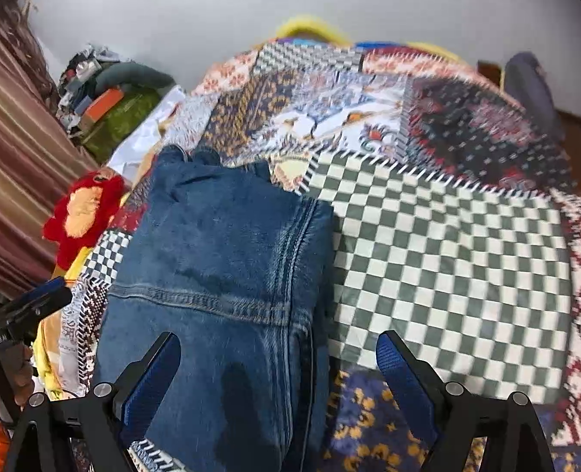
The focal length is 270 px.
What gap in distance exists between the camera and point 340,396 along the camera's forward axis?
0.16 metres

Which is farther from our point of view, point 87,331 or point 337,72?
point 337,72

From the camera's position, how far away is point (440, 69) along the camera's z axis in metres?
0.36

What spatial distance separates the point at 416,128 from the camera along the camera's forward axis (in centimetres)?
26.9

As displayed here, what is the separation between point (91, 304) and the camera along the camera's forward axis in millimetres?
353

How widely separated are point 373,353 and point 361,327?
2.2cm

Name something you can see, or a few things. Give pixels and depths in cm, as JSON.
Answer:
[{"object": "bedspread", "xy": [448, 245], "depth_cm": 19.6}, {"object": "red flower cushion", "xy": [85, 214], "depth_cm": 52.6}]

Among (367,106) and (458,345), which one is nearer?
(458,345)

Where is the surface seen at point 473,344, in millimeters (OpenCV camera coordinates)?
(133, 74, 146)

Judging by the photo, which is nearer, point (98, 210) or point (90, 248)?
point (90, 248)

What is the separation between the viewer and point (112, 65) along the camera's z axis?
1.07m

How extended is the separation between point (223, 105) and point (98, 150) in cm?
139.0

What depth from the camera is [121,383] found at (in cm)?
6.3

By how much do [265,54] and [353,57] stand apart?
204mm

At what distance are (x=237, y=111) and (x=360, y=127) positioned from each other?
0.29 m

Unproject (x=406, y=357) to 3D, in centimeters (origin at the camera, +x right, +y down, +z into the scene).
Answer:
(4.3, 4.3, 8.3)

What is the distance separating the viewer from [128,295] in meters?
0.20

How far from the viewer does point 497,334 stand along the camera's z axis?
141 mm
